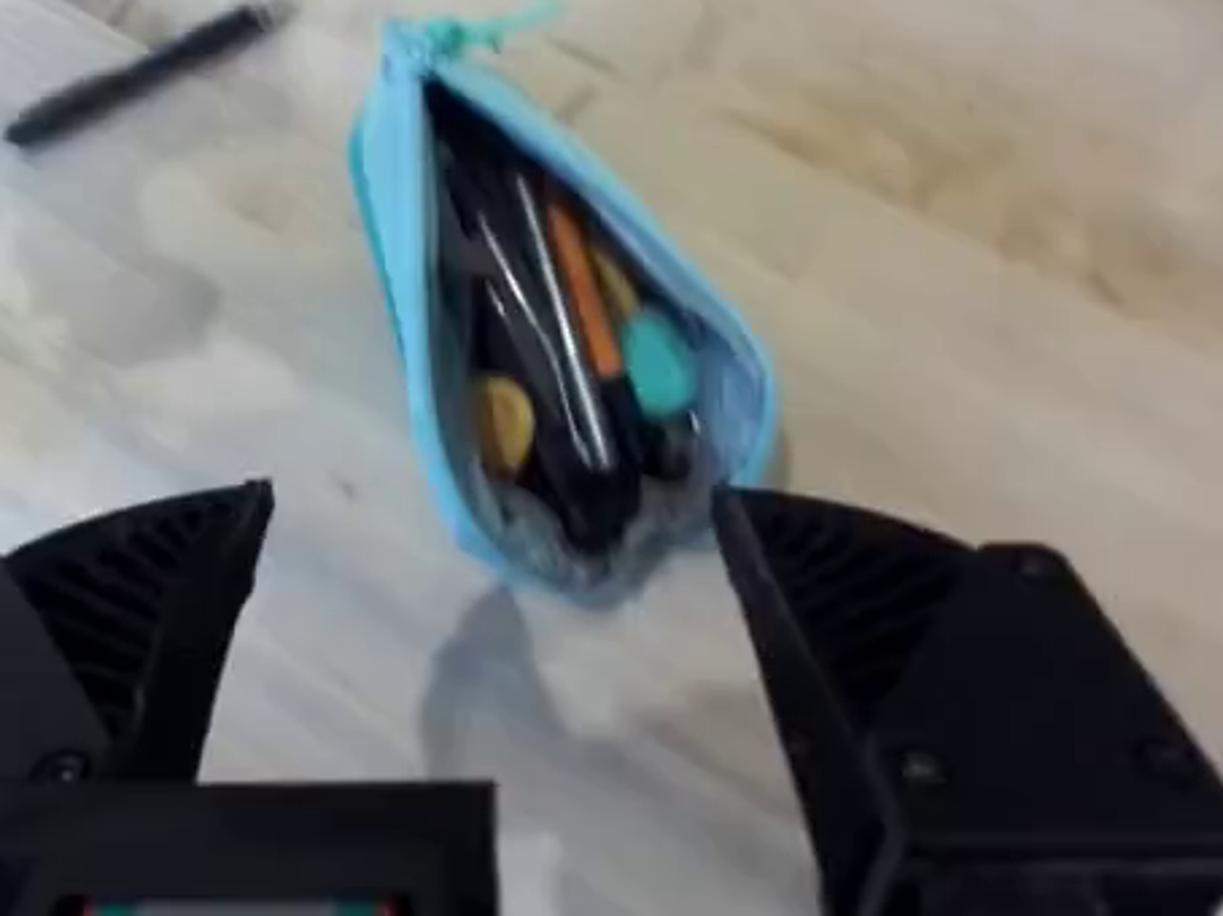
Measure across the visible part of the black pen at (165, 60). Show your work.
Physical size ~ 14.3 cm
Opposite edges: (9, 139), (287, 0)
Size in pixels = sqrt((287 - 9)**2 + (139 - 0)**2) = 311 px
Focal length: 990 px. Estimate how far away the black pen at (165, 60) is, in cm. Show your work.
Depth = focal length * physical size / size in pixels = 990 * 14.3 / 311 = 45.5 cm
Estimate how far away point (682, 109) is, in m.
0.41
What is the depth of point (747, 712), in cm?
35.3
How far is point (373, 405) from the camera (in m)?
0.40
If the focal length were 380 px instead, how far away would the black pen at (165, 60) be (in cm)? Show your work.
Depth = focal length * physical size / size in pixels = 380 * 14.3 / 311 = 17.5 cm
